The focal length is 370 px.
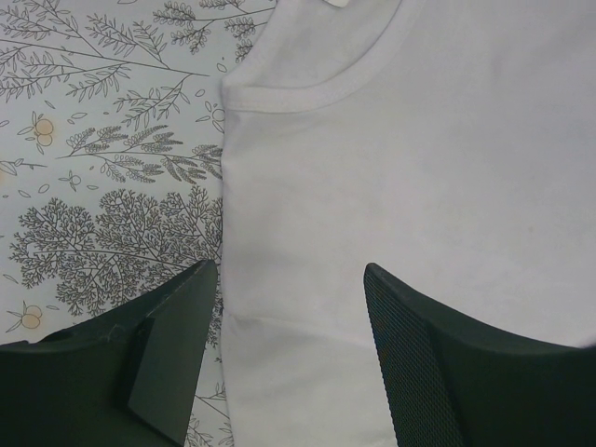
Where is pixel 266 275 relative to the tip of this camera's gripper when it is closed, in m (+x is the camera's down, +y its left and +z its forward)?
(0.013, 0.014, 0.087)

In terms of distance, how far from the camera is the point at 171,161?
228 millimetres

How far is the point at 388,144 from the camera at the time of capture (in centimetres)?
23.7

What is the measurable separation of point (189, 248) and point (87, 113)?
0.340 ft

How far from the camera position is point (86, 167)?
0.224m

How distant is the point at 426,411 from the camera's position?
0.081 m

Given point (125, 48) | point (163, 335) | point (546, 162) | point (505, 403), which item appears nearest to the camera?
point (505, 403)

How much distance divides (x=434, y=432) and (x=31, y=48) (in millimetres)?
279

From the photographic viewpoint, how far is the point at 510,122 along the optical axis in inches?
9.56

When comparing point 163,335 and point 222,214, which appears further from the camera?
point 222,214

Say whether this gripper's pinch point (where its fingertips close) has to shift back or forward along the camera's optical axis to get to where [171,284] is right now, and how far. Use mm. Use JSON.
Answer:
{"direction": "back", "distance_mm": 35}

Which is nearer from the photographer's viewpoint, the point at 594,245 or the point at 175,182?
the point at 175,182

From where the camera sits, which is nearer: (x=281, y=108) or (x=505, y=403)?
(x=505, y=403)

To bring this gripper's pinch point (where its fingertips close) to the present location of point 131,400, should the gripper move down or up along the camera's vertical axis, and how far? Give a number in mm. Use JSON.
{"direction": "down", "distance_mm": 18}

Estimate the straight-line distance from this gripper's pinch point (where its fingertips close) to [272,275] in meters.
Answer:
0.089

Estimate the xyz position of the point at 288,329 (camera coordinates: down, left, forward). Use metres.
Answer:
(0.067, 0.002, 0.239)

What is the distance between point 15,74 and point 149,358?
0.741ft

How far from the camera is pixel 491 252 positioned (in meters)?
0.247

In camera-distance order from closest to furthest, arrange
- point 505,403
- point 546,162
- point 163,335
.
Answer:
point 505,403
point 163,335
point 546,162

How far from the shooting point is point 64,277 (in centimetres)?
22.7

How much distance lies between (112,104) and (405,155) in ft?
0.616

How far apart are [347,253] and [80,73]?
0.201 m

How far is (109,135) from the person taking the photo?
224 millimetres

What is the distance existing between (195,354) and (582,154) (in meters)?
0.281

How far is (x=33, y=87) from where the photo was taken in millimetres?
219

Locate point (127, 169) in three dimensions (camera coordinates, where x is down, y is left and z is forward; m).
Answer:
(-0.036, 0.102, 0.226)

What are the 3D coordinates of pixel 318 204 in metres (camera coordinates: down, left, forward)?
(-0.014, -0.018, 0.236)
